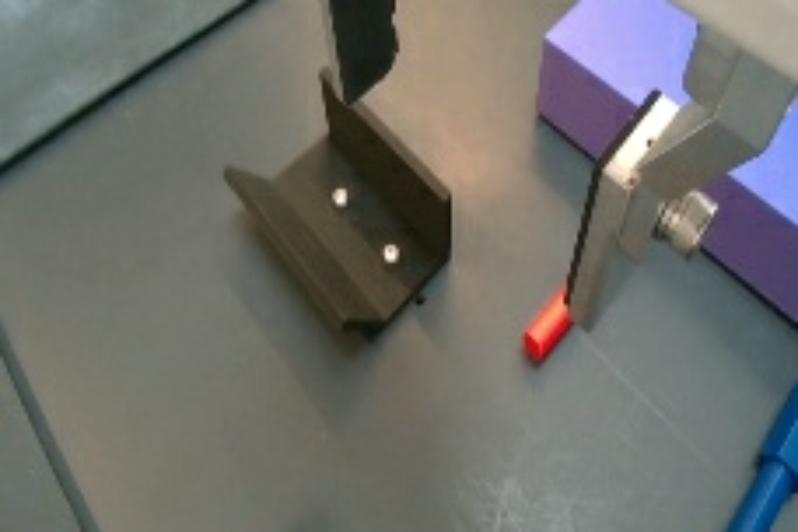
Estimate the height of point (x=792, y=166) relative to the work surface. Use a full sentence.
Measured up from the work surface, point (x=792, y=166) is at 2.1 inches.
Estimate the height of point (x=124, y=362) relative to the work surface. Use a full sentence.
Relative to the work surface, the height of point (x=124, y=362) is 0.0 inches.
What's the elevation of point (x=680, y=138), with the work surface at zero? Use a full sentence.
Measured up from the work surface, point (x=680, y=138) is at 8.8 inches.
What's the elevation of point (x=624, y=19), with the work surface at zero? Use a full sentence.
Point (x=624, y=19) is 2.1 inches above the work surface.
